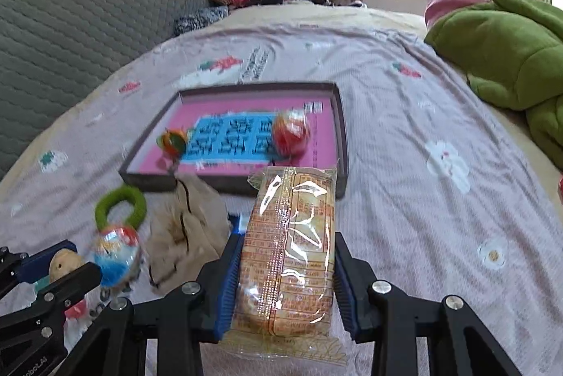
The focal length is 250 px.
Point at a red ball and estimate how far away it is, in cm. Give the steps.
Pixel: (290, 130)
Opposite edges: (286, 111), (295, 155)
Size in pixels = √((295 - 286)² + (155 - 111)²) = 45 px
Physical size ≈ 5.7 cm
Distance from the camera = focal length × physical size / size in pixels = 250 × 5.7 / 45 = 31.7 cm
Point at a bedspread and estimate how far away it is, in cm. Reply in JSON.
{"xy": [444, 207], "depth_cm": 24.0}
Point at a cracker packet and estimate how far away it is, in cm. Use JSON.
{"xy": [283, 303], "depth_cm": 8.5}
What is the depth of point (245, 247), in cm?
9.9
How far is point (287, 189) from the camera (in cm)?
11.6
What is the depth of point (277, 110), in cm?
40.4
